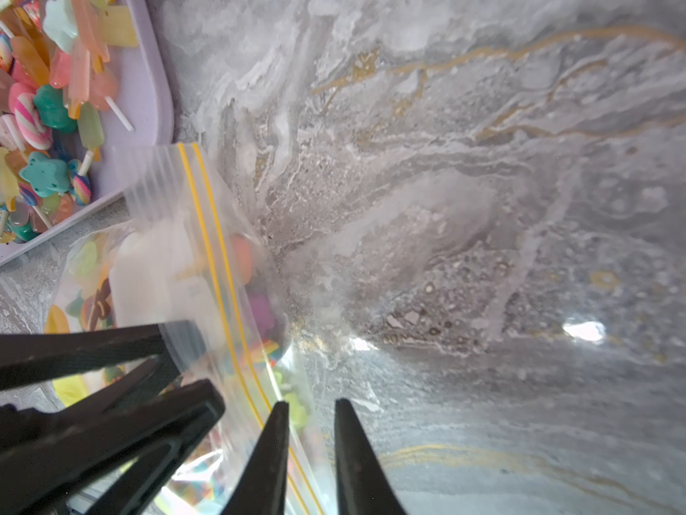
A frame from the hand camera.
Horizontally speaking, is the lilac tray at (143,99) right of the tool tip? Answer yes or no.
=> No
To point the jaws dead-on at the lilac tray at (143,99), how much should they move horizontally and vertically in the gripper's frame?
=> It's 3.4 in to the left and 3.4 in up.
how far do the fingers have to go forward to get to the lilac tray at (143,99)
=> Estimated 4.0 in.
